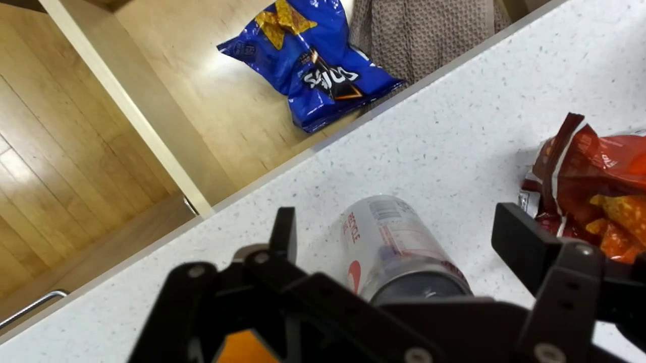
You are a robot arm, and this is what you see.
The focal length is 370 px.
Is the point at (x=581, y=328) nearer the camera than the brown towel located at (x=424, y=30), or is it the reverse? Answer: It looks like the point at (x=581, y=328) is nearer.
Would the upright can located at (x=383, y=242) be farther from the viewpoint than the blue chip bag located at (x=323, y=71)? Answer: no
depth of the red chip bag located at (x=595, y=187)
In centimetres, please. Answer: Its depth is about 21.6 centimeters.
closer one? the point at (x=546, y=220) / the point at (x=5, y=213) Answer: The point at (x=546, y=220).
Report the depth value at the point at (x=396, y=141). In centimetres, please. Answer: The depth is 25.5 centimeters.
How much greater is the camera distance to the point at (x=81, y=224) than to the point at (x=459, y=223)? In centimetres, please. Answer: Something like 87.7 centimeters.
distance camera the point at (x=33, y=144)
In centimetres, please. Answer: It's 109.2 centimeters away.
